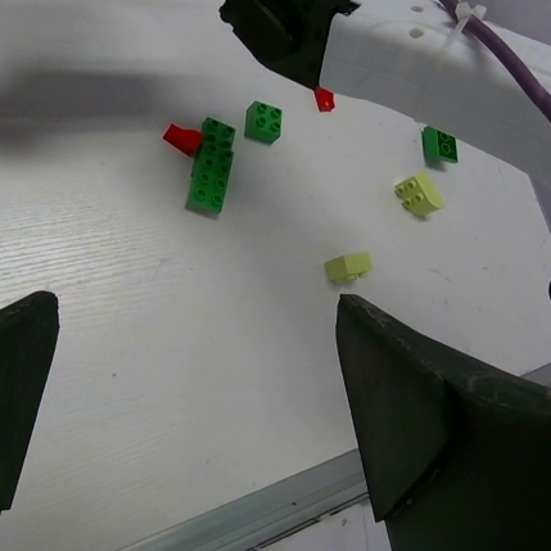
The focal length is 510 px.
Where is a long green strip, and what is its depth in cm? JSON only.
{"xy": [212, 165], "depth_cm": 46.5}
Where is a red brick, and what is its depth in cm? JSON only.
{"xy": [183, 138], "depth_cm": 47.0}
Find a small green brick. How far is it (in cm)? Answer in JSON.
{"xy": [262, 121], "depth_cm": 50.2}
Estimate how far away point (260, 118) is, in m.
0.50
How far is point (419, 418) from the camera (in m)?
0.09
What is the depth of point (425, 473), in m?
0.09
